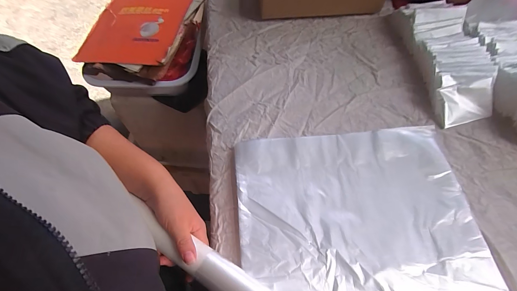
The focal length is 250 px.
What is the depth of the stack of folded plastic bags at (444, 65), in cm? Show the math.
Opposite edges: (425, 3), (480, 119)
Actual span ≈ 22.9 cm
Span in the image = √((480 − 425)² + (119 − 3)²) = 128 px
Distance = focal length × actual span ÷ span in the image = 250 × 22.9 ÷ 128 = 44.7 cm
